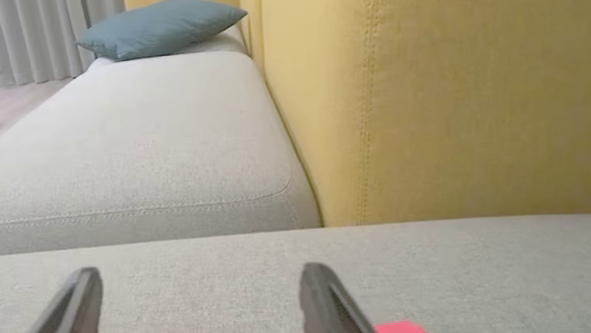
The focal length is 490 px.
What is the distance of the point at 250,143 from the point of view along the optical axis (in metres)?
0.725

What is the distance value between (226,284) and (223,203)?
10.25 inches

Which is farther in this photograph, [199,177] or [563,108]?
[199,177]

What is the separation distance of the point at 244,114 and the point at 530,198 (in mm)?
454

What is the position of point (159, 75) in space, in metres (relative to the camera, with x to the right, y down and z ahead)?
(-0.331, -0.223, 1.211)

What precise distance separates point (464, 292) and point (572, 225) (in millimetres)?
171

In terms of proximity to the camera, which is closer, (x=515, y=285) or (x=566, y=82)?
(x=515, y=285)

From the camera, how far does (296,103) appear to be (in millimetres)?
827

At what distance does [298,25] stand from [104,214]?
425mm

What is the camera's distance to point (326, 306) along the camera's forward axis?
0.095 meters

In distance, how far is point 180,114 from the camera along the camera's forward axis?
832mm

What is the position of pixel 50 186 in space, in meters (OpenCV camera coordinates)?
(-0.313, 0.021, 0.595)

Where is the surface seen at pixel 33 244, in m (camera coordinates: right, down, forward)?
(-0.314, 0.090, 0.545)

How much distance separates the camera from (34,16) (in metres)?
3.428

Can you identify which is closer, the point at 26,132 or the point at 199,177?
the point at 199,177

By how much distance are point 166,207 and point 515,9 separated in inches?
15.38

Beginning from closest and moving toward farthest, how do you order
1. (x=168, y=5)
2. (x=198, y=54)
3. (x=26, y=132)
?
(x=26, y=132), (x=198, y=54), (x=168, y=5)

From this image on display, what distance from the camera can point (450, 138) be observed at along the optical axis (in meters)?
0.525

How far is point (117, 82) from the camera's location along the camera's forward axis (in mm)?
1176

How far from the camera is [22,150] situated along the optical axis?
701mm

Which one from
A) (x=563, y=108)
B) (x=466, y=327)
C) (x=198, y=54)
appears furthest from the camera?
(x=198, y=54)

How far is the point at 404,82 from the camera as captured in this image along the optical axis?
50.7 cm

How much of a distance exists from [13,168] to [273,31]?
0.676 meters
